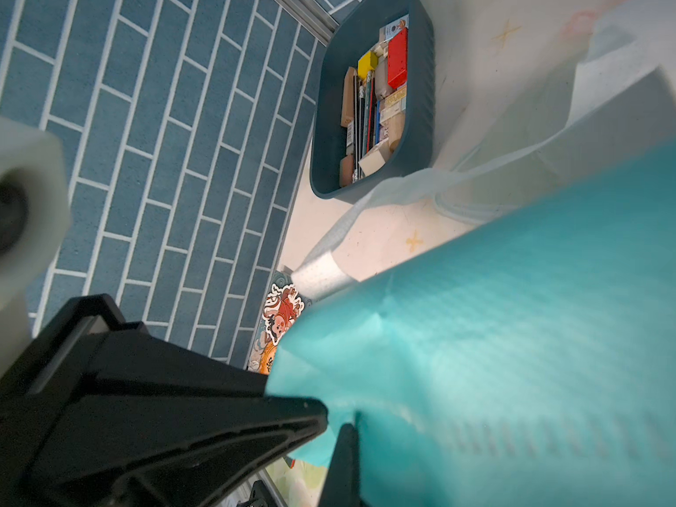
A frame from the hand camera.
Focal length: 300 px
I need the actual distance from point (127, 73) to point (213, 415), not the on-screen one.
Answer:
Point (127, 73) and point (213, 415) are 531 mm apart.
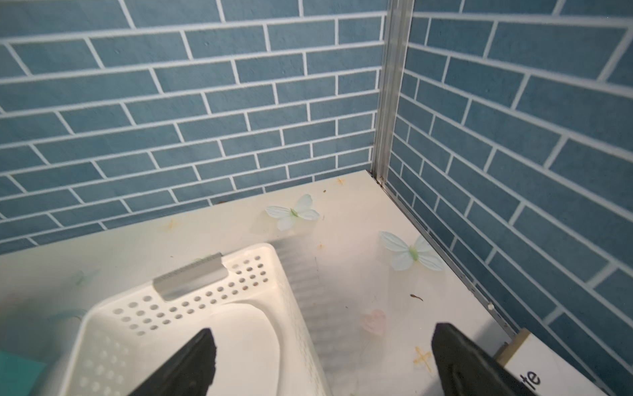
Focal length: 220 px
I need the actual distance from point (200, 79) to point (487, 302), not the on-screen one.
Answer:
Point (200, 79) and point (487, 302) are 585 mm apart.
